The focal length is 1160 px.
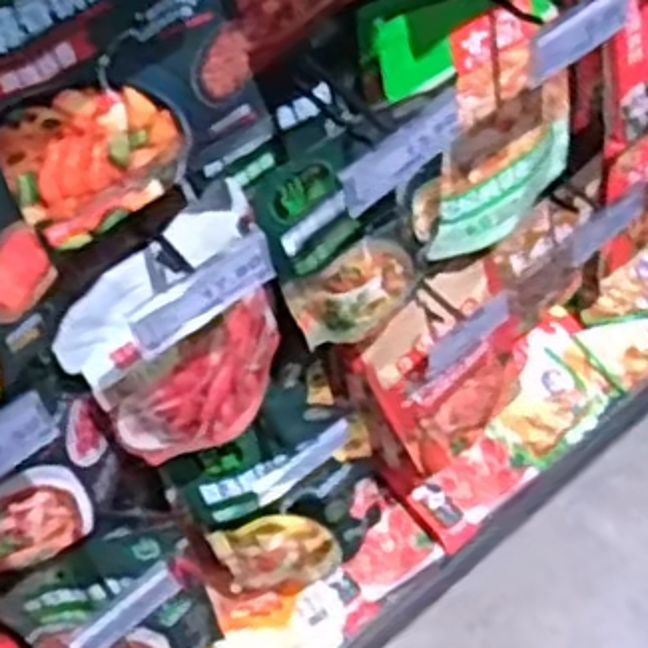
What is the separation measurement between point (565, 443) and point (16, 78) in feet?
3.329

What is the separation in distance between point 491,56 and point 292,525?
519mm

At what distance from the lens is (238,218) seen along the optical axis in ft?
2.745

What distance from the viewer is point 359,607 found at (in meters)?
1.366

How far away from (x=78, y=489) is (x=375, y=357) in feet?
1.138

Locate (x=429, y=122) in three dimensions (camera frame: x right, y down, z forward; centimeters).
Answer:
(7.1, -13.6, 77.6)

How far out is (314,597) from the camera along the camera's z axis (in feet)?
4.418

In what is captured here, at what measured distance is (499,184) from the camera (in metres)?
1.043

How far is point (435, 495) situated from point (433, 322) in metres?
0.351

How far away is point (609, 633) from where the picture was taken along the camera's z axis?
4.738 ft

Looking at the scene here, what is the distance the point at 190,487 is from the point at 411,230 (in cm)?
34.4

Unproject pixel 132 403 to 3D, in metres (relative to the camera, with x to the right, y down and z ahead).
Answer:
(-0.142, 0.058, 0.870)

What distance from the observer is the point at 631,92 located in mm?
996

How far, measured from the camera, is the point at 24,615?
1109 mm

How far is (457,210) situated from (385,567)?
0.523 m

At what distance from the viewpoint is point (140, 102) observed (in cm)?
64.3

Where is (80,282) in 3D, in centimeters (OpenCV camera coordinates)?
(-16.0, -2.8, 76.8)

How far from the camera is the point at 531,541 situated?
5.016ft
